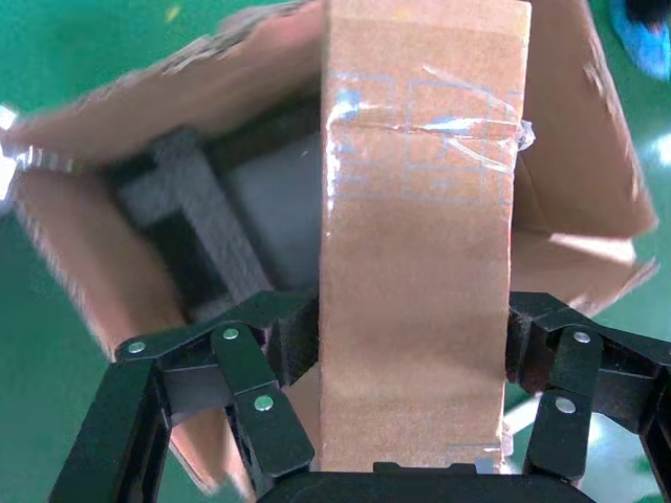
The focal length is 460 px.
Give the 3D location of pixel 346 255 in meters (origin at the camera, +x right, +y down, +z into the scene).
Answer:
(0.003, 0.001, 0.121)

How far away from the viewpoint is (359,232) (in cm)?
12.0

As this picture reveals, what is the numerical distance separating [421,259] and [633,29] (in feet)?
2.10

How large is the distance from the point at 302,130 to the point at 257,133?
0.05m

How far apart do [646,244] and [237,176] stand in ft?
1.88

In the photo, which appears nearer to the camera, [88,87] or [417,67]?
[417,67]

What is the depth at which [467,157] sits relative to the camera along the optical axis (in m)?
0.12

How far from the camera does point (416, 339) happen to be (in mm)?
121

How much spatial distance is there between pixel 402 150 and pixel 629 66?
63.2 centimetres

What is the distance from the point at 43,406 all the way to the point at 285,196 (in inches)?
14.54

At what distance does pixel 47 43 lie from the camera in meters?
0.48

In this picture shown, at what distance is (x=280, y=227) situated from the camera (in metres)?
0.55

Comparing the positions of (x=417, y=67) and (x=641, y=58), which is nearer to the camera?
(x=417, y=67)

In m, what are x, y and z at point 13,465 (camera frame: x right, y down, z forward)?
(-0.370, 0.248, 0.555)

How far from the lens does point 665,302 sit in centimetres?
63.7

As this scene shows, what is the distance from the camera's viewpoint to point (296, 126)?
21.10 inches

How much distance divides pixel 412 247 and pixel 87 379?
551 millimetres

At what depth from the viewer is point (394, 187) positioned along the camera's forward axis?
0.393 ft

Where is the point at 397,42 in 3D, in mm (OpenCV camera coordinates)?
(16, -55, 118)

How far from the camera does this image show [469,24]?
4.63 inches

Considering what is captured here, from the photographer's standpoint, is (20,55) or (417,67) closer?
(417,67)
